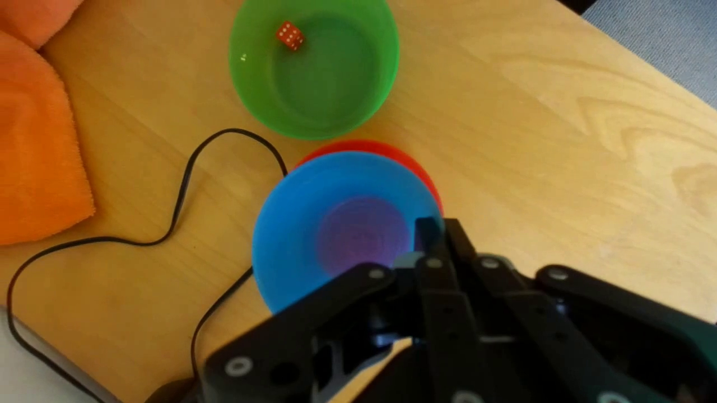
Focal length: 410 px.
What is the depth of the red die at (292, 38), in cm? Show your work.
True span ≈ 2.0 cm
Endpoints: (280, 27), (300, 45)
Apparent span = sqrt((300 - 280)^2 + (45 - 27)^2) = 27 px
Depth = focal length * true span / apparent span = 410 * 2.0 / 27 = 30.4 cm
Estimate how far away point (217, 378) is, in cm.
8.1
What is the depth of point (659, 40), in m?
0.96
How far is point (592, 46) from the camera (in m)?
0.30
